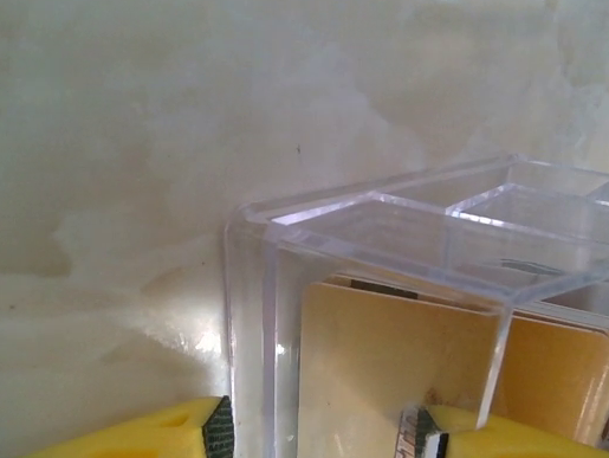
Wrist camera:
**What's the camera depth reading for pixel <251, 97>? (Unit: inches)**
3.1 inches

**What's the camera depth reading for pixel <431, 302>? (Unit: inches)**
3.3 inches

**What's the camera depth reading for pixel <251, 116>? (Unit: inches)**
3.2 inches

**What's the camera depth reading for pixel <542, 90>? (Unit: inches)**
5.3 inches

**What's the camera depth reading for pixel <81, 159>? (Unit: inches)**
2.6 inches

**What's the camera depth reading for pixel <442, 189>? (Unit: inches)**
4.7 inches

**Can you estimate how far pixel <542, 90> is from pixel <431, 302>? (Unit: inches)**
3.4 inches

